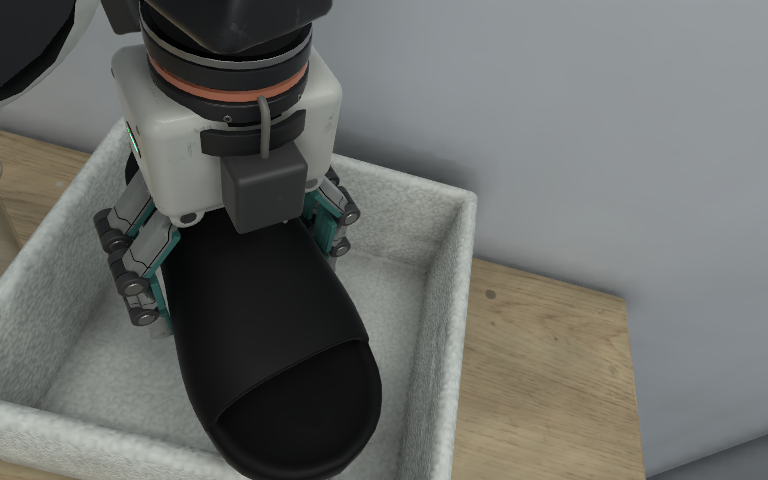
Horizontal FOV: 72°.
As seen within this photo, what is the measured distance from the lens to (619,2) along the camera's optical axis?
1.238ft

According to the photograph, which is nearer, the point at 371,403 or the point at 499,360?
the point at 371,403

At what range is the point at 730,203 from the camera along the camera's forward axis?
0.504m

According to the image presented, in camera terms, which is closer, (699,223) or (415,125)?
(415,125)

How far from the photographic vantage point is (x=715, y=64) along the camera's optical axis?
15.76 inches

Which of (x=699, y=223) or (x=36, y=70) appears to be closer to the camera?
(x=36, y=70)

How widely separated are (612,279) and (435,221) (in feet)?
0.818

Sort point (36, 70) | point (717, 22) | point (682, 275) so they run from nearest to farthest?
point (36, 70) → point (717, 22) → point (682, 275)

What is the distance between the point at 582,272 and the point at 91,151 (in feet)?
1.930

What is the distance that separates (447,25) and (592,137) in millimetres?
166

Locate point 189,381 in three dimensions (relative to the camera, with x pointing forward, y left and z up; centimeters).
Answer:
(28.0, 10.2, -7.4)

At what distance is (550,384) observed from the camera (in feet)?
1.831

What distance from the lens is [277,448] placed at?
0.915 feet

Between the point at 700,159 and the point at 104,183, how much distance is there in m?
0.516

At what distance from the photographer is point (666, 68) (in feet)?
1.344

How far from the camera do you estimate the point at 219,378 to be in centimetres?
26.9

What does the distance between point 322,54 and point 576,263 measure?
1.210 feet

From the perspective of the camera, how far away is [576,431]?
534mm

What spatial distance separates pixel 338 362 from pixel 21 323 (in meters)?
0.241

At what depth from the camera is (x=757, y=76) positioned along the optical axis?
40.2 centimetres

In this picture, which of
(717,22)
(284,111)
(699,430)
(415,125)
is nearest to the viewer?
(284,111)

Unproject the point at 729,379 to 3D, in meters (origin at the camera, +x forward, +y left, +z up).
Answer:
(0.758, -0.493, -0.199)

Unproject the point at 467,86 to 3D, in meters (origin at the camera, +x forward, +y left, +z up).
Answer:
(0.454, -0.071, 0.131)
